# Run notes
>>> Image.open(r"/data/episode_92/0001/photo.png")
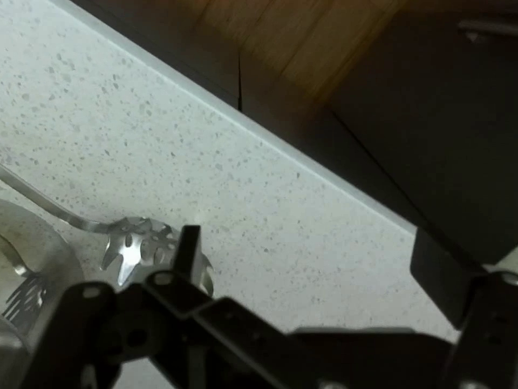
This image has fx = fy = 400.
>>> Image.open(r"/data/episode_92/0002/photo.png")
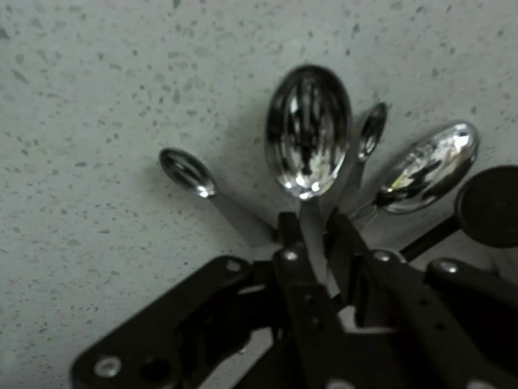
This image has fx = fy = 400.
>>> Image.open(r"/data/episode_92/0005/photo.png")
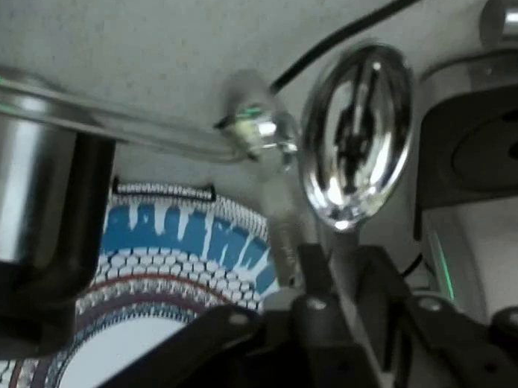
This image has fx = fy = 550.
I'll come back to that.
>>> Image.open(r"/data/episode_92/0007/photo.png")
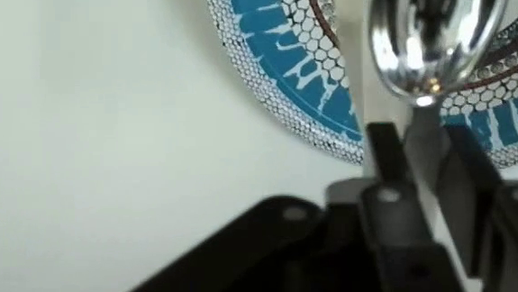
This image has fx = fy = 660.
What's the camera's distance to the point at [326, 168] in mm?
I'd estimate 670 millimetres.
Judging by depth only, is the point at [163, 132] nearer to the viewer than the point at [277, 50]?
No
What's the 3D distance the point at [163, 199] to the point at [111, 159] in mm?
approx 68 millimetres
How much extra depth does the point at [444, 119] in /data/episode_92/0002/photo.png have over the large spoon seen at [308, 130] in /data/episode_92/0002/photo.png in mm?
It's 23 millimetres deeper.
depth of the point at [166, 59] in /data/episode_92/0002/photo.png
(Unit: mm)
Roughly 125 millimetres from the viewpoint.
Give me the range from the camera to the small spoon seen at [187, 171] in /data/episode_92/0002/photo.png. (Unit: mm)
Approximately 143 millimetres.
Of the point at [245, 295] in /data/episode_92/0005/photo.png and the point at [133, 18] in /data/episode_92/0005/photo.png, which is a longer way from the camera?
Farther: the point at [245, 295] in /data/episode_92/0005/photo.png
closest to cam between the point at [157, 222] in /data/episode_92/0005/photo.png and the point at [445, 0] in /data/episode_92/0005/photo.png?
The point at [445, 0] in /data/episode_92/0005/photo.png is nearer.
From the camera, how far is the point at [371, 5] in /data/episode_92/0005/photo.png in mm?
346 millimetres.
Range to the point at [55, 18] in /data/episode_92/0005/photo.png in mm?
Its depth is about 336 millimetres.
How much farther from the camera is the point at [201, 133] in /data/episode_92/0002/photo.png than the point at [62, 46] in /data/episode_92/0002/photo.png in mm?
The point at [201, 133] in /data/episode_92/0002/photo.png is 25 millimetres farther back.
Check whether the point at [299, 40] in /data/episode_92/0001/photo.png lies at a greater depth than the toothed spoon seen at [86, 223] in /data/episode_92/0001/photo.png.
Yes
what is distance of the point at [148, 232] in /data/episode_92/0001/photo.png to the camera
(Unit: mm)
291 millimetres or so.
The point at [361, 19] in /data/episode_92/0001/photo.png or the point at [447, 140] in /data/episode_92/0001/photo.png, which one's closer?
That's the point at [447, 140] in /data/episode_92/0001/photo.png.
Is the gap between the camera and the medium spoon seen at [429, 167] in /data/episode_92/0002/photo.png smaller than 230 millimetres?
Yes
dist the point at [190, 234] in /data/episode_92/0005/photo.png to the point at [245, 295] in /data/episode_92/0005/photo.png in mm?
About 86 millimetres apart.
